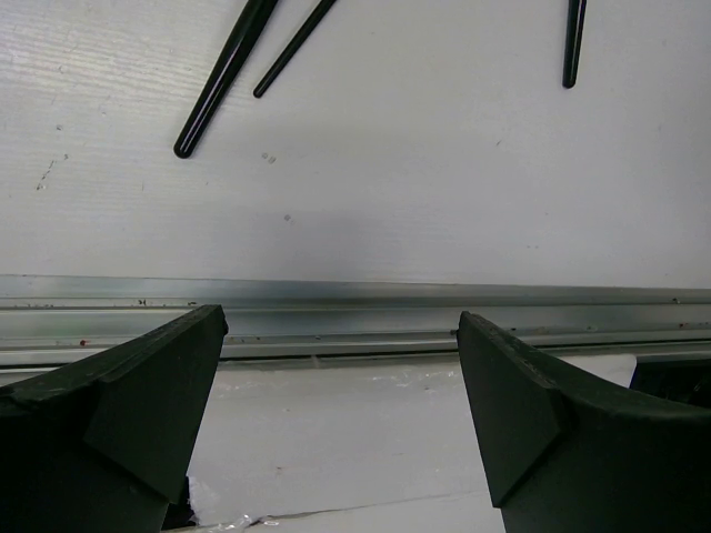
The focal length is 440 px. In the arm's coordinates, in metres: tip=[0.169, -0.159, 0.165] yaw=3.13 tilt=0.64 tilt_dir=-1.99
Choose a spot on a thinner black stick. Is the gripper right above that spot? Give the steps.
Thinner black stick: pixel (278, 66)
Going straight down, the gripper lands at: (281, 227)
Offset right in the picture ≈ 0.002 m
Offset up in the picture ≈ 0.099 m
Picture right, in the arm's axes = (cos(yaw), sin(yaw)) = (cos(3.13), sin(3.13)) = (-1.000, 0.012)
Picture up, in the arm's axes = (-sin(yaw), cos(yaw)) = (-0.012, -1.000)
Move = offset right · picture right + offset up · picture up = 0.002 · (-1.000, 0.012) + 0.099 · (-0.012, -1.000) = (-0.003, -0.099) m
New position = tip + move = (0.169, -0.159) + (-0.003, -0.099) = (0.166, -0.258) m
Length of the move = √((-0.003)² + (-0.099)²) = 0.099 m
Lined up (within 0.02 m)? 0.099 ≥ 0.02, so no
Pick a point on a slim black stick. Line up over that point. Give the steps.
Slim black stick: pixel (576, 33)
Going straight down, the gripper lands at: (281, 227)
Offset right in the picture ≈ 0.206 m
Offset up in the picture ≈ 0.128 m
Picture right, in the arm's axes = (cos(yaw), sin(yaw)) = (cos(3.13), sin(3.13)) = (-1.000, 0.012)
Picture up, in the arm's axes = (-sin(yaw), cos(yaw)) = (-0.012, -1.000)
Move = offset right · picture right + offset up · picture up = 0.206 · (-1.000, 0.012) + 0.128 · (-0.012, -1.000) = (-0.208, -0.126) m
New position = tip + move = (0.169, -0.159) + (-0.208, -0.126) = (-0.039, -0.285) m
Length of the move = √((-0.208)² + (-0.126)²) = 0.243 m
Lined up to begin with (within 0.02 m)? 0.243 ≥ 0.02, so no
